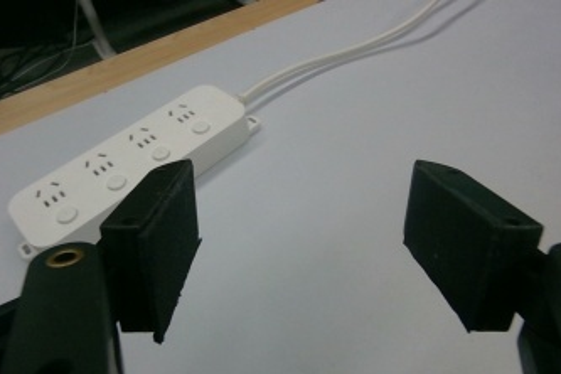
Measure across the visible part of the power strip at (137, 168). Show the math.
Physical size ~ 20.0 cm
Edges: (24, 236), (243, 105)
Size in the image = sqrt((243 - 24)**2 + (236 - 105)**2) = 255 px
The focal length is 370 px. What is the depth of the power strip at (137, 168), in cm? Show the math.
Distance from the camera = focal length * physical size / size in the image = 370 * 20.0 / 255 = 29.0 cm
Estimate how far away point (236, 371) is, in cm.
22.8
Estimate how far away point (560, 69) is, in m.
0.395
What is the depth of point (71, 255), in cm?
7.5
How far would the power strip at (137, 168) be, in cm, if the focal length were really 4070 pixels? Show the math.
Distance from the camera = focal length * physical size / size in the image = 4070 * 20.0 / 255 = 319.2 cm
